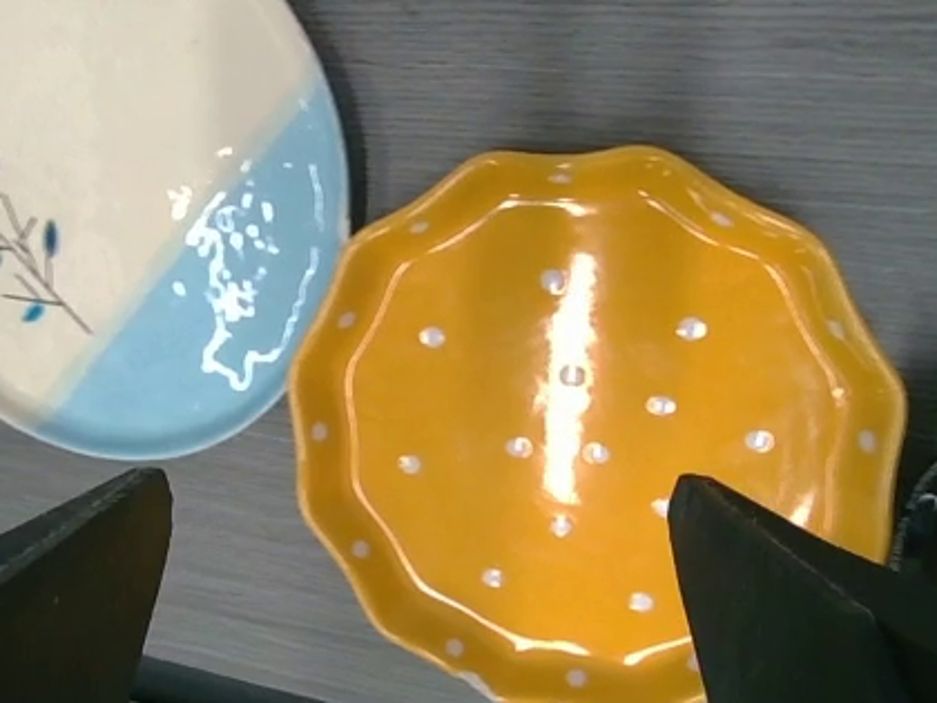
Depth estimate for the plate at pixel (x=570, y=333), please. [mm] about 282 millimetres
How big is the sideways gap from the hand to the plate at pixel (x=570, y=333), and which way in mm? 47 millimetres to the right
